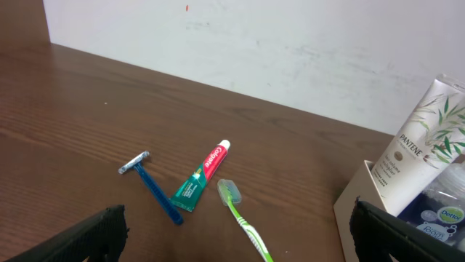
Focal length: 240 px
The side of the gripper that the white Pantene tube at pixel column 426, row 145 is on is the right.
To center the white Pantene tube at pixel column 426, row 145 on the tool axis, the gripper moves 18.4 cm right and 3.8 cm down.
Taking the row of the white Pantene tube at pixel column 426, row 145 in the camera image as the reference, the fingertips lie below it.
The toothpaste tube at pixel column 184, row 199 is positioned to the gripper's left.
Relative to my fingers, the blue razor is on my left.
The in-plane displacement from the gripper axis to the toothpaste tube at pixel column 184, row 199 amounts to 6.1 cm left and 13.2 cm down.
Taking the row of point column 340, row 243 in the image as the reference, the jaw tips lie above it.
